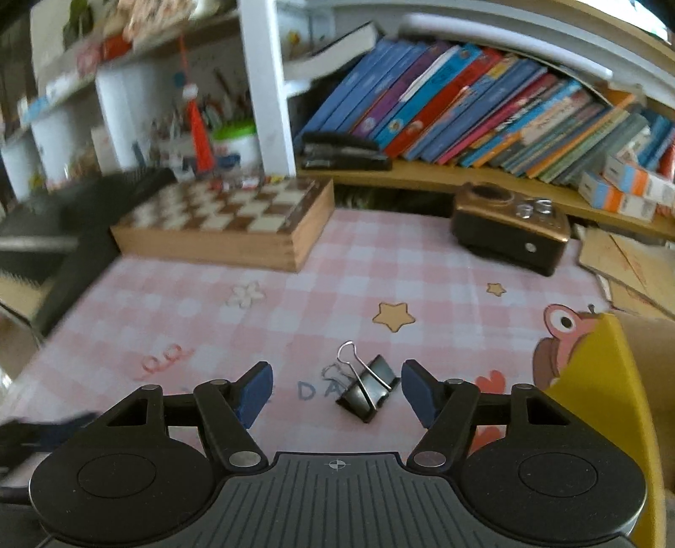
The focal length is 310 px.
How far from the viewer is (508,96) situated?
0.327m

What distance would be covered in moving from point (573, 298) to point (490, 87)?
297 mm

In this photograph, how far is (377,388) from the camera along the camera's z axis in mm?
214

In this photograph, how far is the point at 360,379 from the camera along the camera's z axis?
22.1 cm

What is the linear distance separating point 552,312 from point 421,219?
0.654 feet

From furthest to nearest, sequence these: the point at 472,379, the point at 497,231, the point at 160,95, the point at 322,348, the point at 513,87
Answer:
the point at 160,95 > the point at 513,87 > the point at 497,231 > the point at 322,348 > the point at 472,379

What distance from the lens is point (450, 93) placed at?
0.351m

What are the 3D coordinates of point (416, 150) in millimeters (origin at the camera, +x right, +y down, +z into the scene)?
(113, -206, 419)

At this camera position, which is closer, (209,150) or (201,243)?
(201,243)

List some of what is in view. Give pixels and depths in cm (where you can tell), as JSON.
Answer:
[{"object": "black binder clip", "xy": [368, 389], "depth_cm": 21.5}, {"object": "yellow box", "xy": [608, 379]}]

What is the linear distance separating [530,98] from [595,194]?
166mm

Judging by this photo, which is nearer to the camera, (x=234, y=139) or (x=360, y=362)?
(x=360, y=362)

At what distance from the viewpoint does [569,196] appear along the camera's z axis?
36.0cm

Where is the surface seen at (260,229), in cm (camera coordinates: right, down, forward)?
(-7.7, -6.1, 29.8)

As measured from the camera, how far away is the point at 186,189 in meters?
0.407

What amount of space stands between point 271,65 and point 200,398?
37.9cm

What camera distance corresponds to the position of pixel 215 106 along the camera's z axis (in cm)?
54.2

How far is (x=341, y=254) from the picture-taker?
336 millimetres
